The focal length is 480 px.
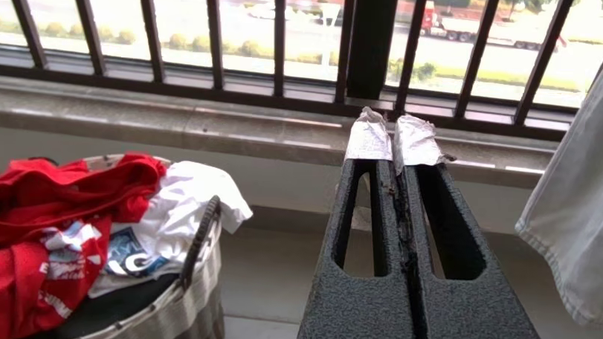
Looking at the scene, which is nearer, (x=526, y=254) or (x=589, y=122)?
(x=589, y=122)

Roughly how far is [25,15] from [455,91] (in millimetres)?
890

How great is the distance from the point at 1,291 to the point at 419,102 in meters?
0.78

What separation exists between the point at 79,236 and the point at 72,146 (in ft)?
1.54

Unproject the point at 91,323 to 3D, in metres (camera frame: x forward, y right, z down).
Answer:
(0.671, -0.271, 0.200)

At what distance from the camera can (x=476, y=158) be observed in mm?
980

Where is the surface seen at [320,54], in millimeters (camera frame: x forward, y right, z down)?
(1025, 40, -244)

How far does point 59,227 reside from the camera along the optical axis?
0.72 meters

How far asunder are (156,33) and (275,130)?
12.00 inches

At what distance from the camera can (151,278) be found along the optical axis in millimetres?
709

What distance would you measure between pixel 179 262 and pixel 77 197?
0.574 feet

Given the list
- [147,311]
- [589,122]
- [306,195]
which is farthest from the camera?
[306,195]

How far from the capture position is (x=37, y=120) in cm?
106.0

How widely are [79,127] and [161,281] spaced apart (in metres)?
0.50

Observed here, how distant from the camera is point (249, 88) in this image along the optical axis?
104.3cm

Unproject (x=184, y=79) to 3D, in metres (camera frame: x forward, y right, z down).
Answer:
(1.055, -0.247, -0.191)

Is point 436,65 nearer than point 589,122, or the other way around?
point 589,122

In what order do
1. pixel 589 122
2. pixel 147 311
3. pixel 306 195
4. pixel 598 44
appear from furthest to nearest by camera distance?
pixel 306 195 → pixel 598 44 → pixel 147 311 → pixel 589 122

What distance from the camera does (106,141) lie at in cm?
107.2

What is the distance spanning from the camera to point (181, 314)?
0.72 metres

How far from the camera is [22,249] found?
676 mm

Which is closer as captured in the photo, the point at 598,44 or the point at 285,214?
the point at 598,44

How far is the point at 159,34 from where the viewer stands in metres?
1.02
